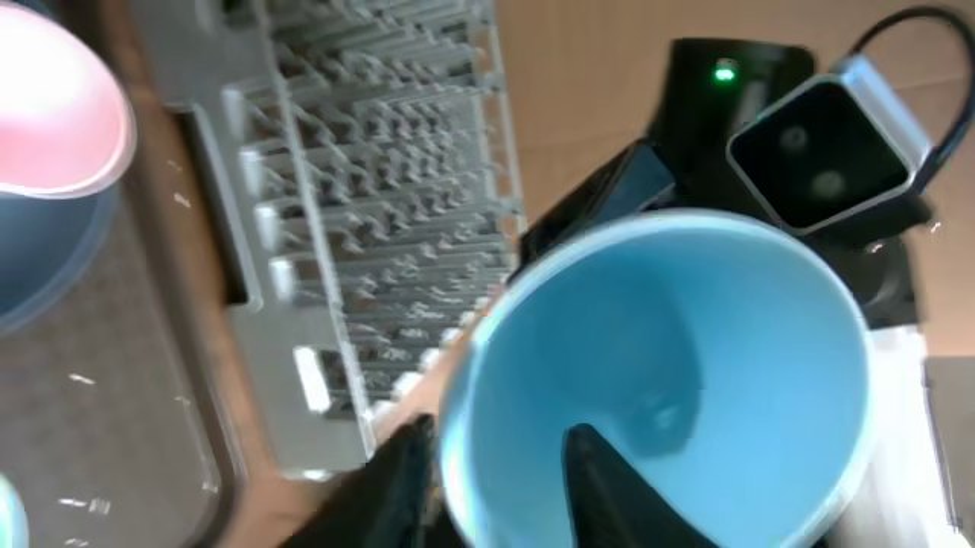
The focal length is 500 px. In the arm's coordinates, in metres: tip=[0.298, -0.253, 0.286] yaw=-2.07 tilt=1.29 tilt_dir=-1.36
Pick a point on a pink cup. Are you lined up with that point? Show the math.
Pink cup: at (44, 105)
Spot straight below the gripper: left of the picture
Gap right in the picture ≈ 0.018 m
Gap up in the picture ≈ 0.130 m
Picture right, in the arm's axes = (cos(yaw), sin(yaw)) = (cos(-2.07), sin(-2.07)) = (-0.479, -0.878)
Picture up, in the arm's axes = (-sin(yaw), cos(yaw)) = (0.878, -0.479)
Move = gap right × picture right + gap up × picture up = 0.018 × (-0.479, -0.878) + 0.130 × (0.878, -0.479) = (0.106, -0.078) m
Goal = tip + move = (0.298, -0.253) + (0.106, -0.078) = (0.404, -0.331) m
Length of the move = √(0.106² + (-0.078)²) = 0.132 m
Lined up (within 0.02 m)? 0.132 ≥ 0.02, so no
